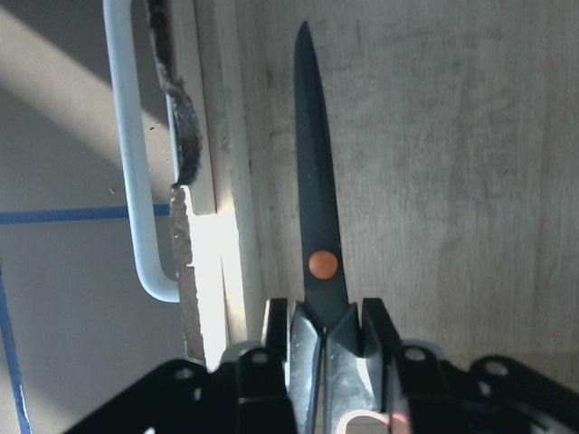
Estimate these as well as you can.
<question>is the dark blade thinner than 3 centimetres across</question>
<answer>yes</answer>
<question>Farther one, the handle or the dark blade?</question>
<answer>handle</answer>
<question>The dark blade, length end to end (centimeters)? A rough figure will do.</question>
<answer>10</answer>
